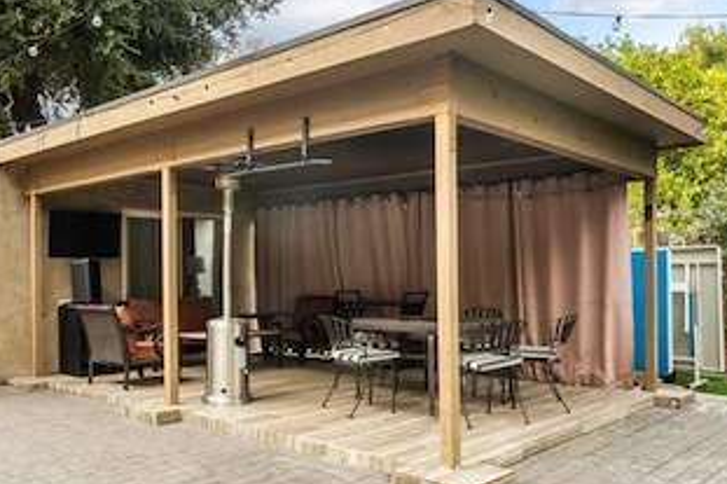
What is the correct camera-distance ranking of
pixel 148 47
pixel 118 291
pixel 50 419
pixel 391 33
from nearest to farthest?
pixel 391 33 < pixel 50 419 < pixel 118 291 < pixel 148 47

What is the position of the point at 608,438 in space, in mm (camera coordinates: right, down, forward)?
(1774, 1462, 5176)

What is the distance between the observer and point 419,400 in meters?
6.06

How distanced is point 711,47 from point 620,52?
1428cm

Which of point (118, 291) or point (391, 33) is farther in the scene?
point (118, 291)

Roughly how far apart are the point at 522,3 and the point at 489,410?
10.7 feet

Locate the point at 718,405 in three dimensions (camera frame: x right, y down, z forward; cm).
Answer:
(318, 150, 652)

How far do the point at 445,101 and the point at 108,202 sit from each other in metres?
5.57

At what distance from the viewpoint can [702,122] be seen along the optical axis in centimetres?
659

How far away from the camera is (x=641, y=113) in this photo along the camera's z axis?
557cm

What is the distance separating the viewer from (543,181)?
757cm

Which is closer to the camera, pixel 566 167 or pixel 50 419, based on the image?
pixel 50 419

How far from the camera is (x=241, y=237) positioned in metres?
9.90

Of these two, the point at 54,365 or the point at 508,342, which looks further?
the point at 54,365

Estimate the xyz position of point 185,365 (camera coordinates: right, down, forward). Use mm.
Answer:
(-2316, 1601, 8297)

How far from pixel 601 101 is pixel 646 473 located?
262 cm

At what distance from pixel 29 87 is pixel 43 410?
7222 mm

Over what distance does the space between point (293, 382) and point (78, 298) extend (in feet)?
9.19

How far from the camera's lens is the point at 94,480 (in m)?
3.76

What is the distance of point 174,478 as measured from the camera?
3.86m

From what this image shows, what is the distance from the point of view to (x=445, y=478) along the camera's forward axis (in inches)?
146

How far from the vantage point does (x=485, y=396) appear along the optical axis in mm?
6324

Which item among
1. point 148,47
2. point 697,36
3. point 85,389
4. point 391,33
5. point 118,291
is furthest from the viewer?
point 697,36
